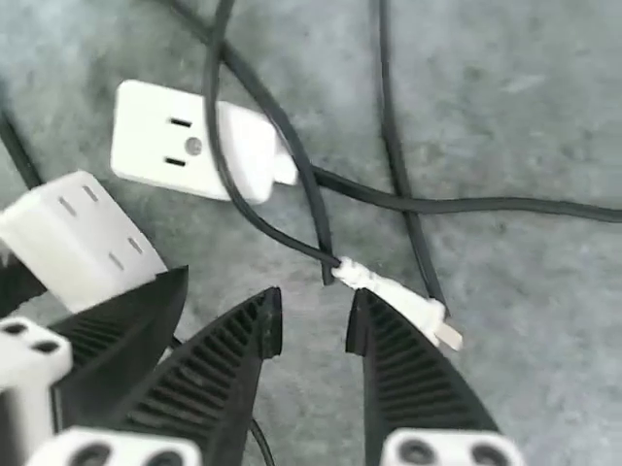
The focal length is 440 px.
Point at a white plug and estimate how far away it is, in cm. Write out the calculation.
Pixel: (424, 313)
Opposite edges: (341, 258), (462, 340)
Apparent span = √((462 − 341)² + (340 − 258)²) = 146 px
True span ≈ 5.4 cm
Depth = focal length × true span / apparent span = 440 × 5.4 / 146 = 16.3 cm
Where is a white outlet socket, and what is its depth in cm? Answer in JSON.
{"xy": [65, 228], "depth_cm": 13.2}
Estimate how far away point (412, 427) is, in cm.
8.0
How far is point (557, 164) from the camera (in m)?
0.159
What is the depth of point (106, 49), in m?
0.143
